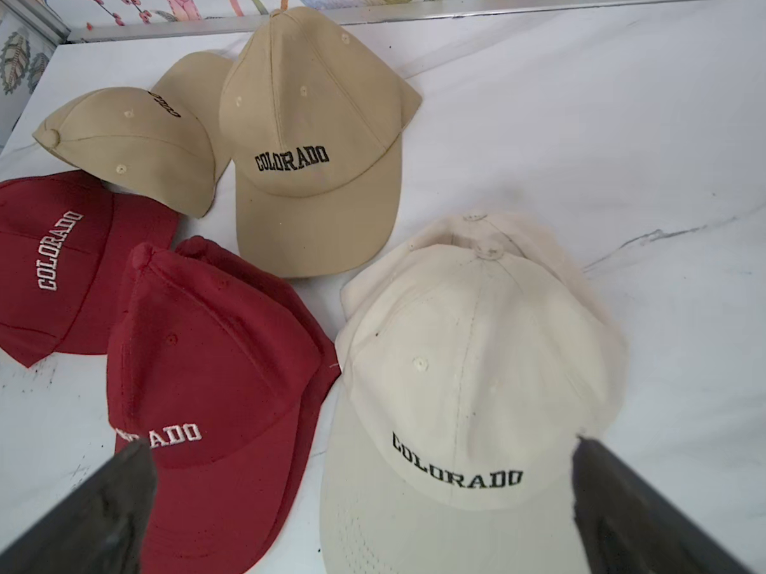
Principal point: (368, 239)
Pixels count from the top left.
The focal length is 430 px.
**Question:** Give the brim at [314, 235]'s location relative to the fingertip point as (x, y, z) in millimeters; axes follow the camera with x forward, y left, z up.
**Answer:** (297, 44, 41)

